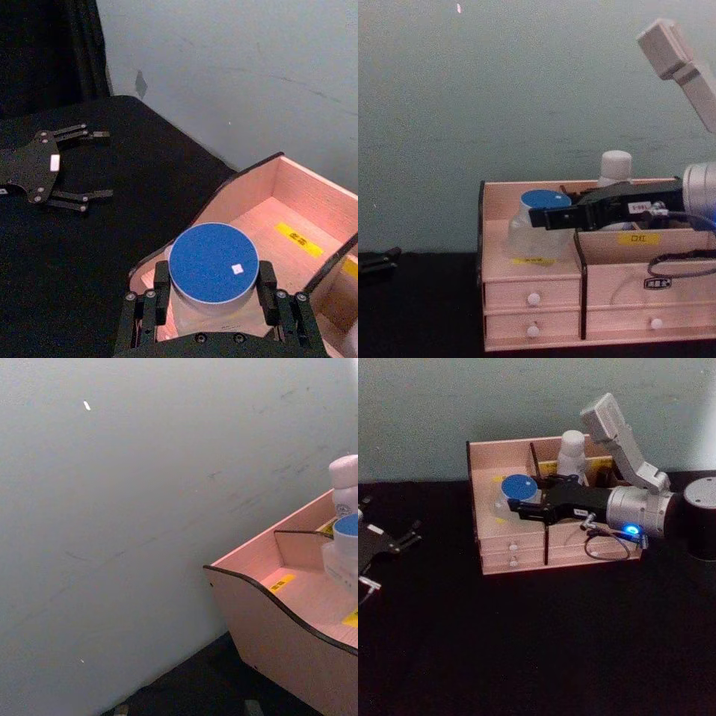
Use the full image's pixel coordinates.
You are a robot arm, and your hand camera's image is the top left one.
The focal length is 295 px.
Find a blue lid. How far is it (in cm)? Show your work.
Location: (211, 263)
Edges: (168, 263), (259, 263)
Size in the image = 259 - 168 = 91 px
True size: about 4.5 cm
Distance from the camera = focal length * true size / size in the image = 295 * 4.5 / 91 = 14.6 cm
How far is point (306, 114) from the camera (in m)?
0.36
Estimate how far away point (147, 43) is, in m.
0.63
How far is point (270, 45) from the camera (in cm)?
36.9
